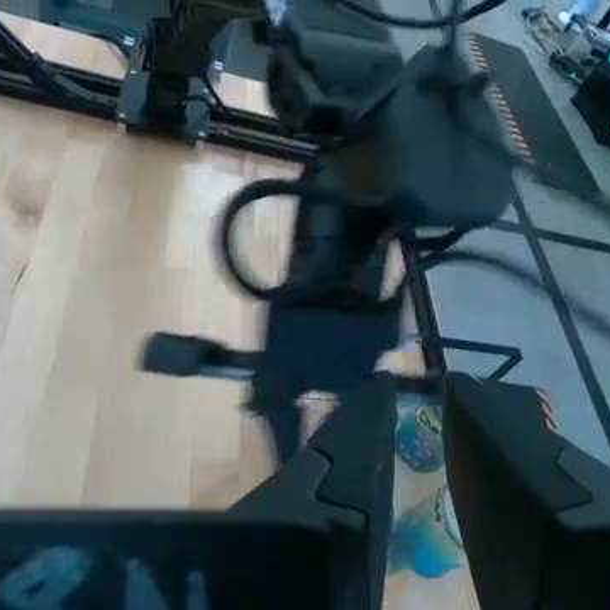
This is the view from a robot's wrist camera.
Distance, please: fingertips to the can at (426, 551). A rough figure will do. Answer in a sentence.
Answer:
The can at (426, 551) is 0.43 m away.
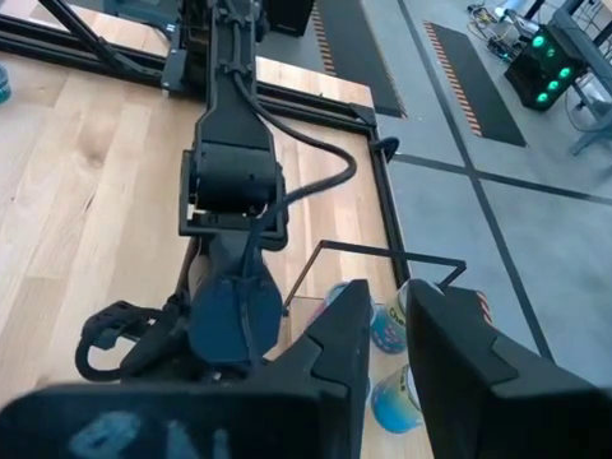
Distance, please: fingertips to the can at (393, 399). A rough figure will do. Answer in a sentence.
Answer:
The can at (393, 399) is 0.42 m away.
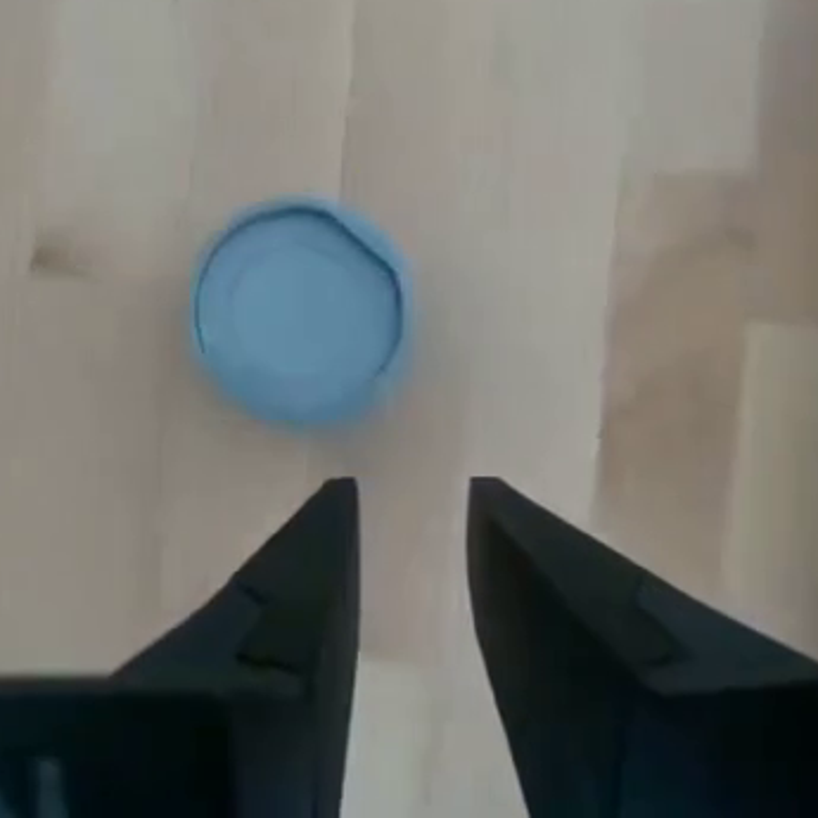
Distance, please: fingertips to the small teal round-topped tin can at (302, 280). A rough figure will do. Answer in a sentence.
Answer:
The small teal round-topped tin can at (302, 280) is 0.15 m away.
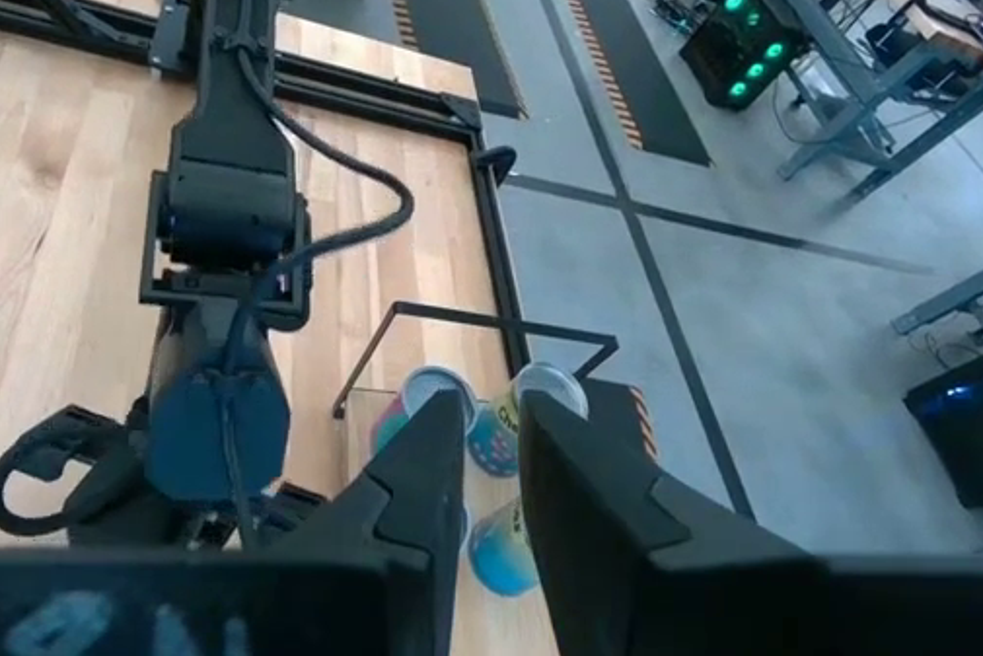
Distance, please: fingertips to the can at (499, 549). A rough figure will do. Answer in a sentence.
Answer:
The can at (499, 549) is 0.42 m away.
